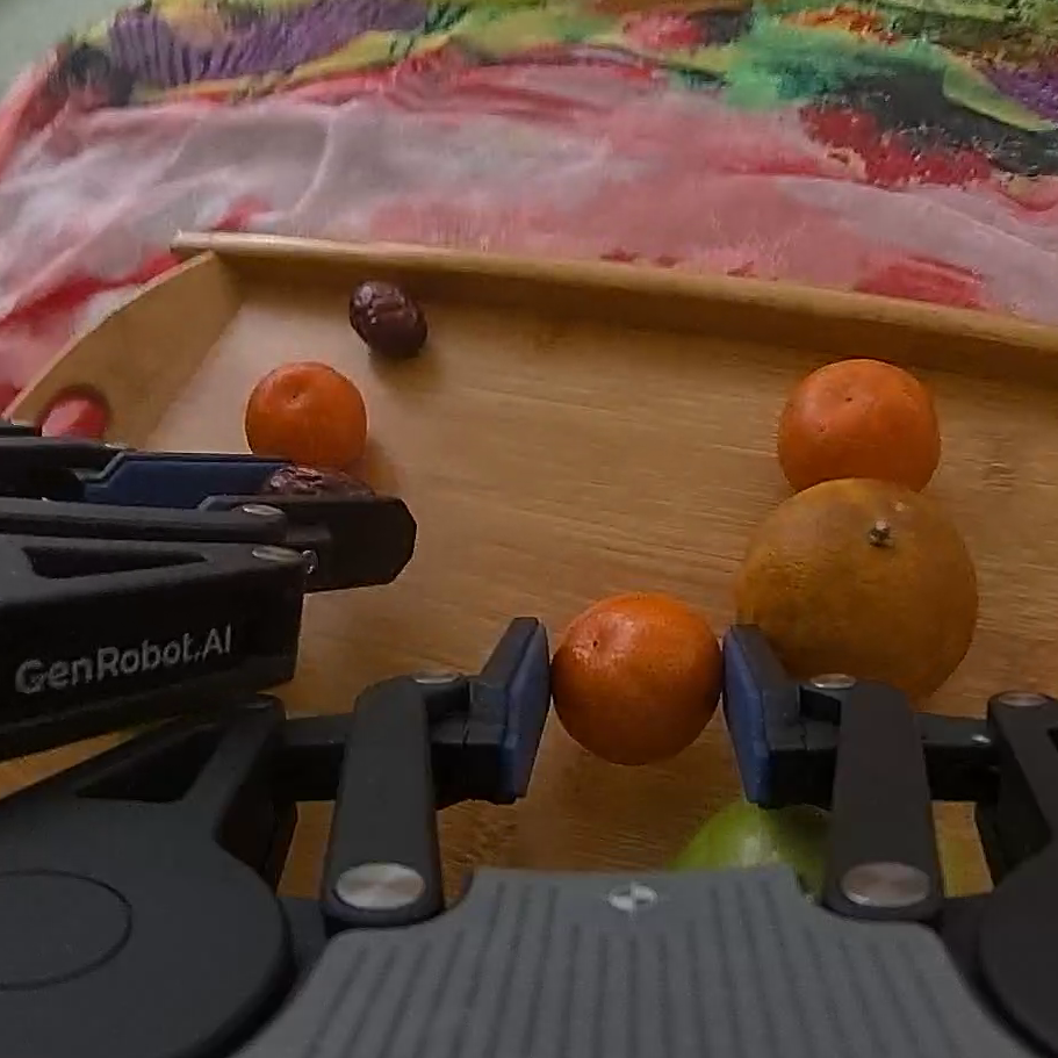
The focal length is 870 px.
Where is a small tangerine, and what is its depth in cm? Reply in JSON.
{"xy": [635, 677], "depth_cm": 13.3}
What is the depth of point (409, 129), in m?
0.359
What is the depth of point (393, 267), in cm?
27.6
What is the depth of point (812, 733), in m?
0.097
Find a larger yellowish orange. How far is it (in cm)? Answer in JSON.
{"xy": [857, 585], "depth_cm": 15.8}
